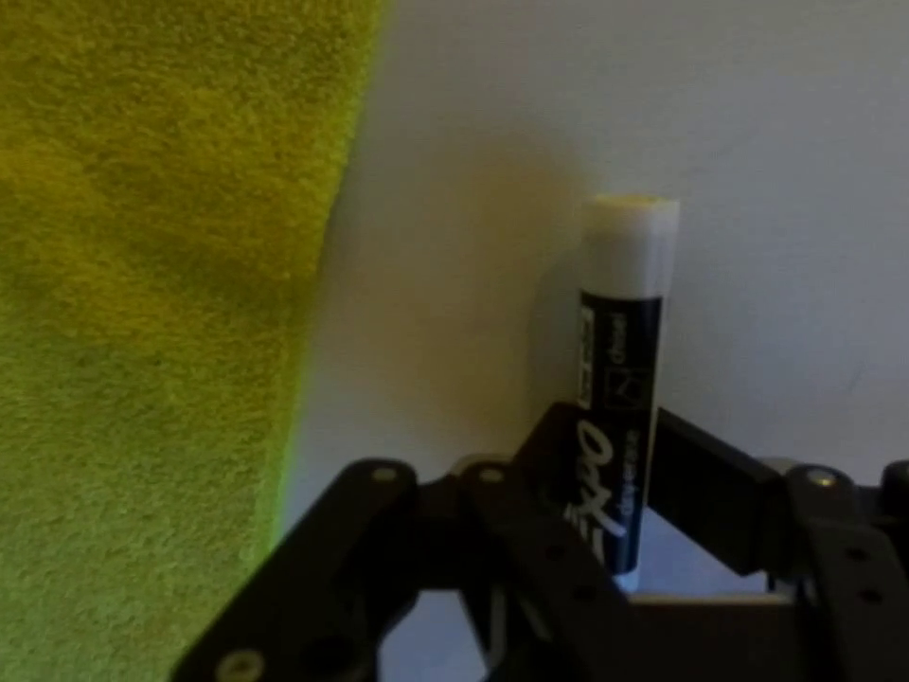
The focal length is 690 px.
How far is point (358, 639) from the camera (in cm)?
8.8
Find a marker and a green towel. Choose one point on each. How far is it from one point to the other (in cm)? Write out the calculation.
Marker: pixel (629, 230), depth ≈ 13.3 cm
Green towel: pixel (111, 135), depth ≈ 15.5 cm
Gap across the image ≈ 11.4 cm
Depth gap = 15.5 - 13.3 = 2.2 cm
Total distance = sqrt(gap across the image^2 + depth gap^2) = sqrt(11.4^2 + 2.2^2) = 11.6 cm
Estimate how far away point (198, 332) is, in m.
0.169
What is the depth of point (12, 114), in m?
0.156
